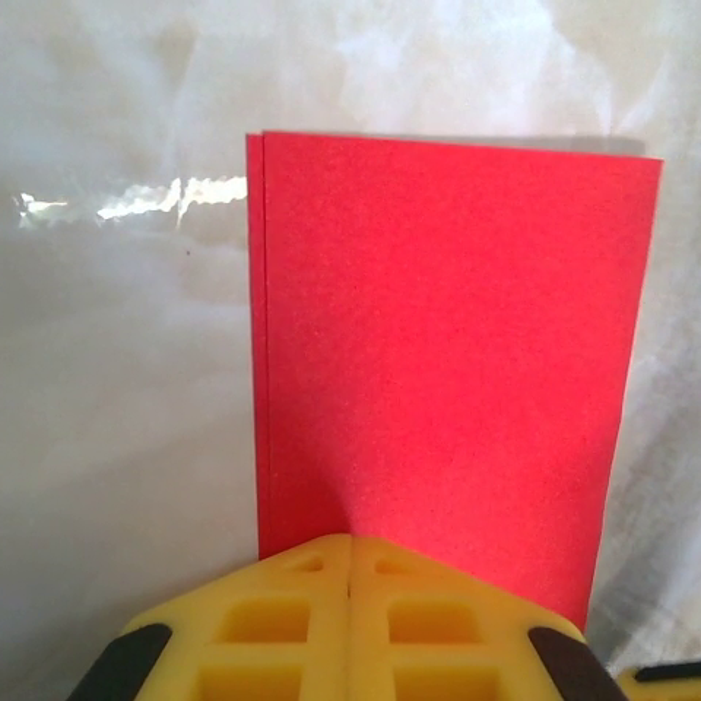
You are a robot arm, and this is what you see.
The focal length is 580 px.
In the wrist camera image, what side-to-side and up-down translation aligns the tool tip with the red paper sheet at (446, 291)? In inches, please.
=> 0.6 inches to the right, 1.6 inches up
